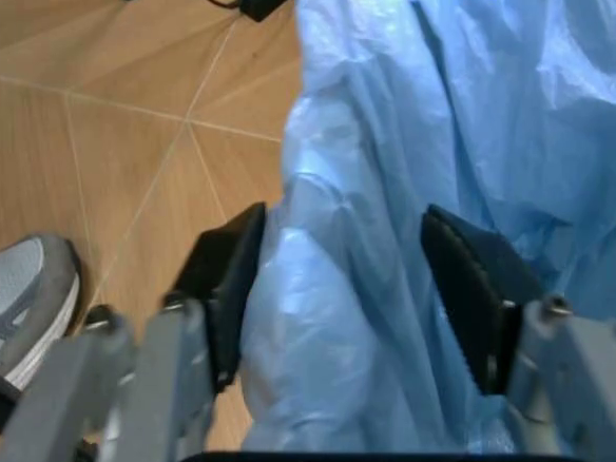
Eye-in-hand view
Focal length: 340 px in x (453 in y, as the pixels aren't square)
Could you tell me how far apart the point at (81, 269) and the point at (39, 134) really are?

20.3 centimeters

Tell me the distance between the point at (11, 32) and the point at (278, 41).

46.6 centimeters

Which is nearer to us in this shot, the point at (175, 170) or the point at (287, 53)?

the point at (175, 170)

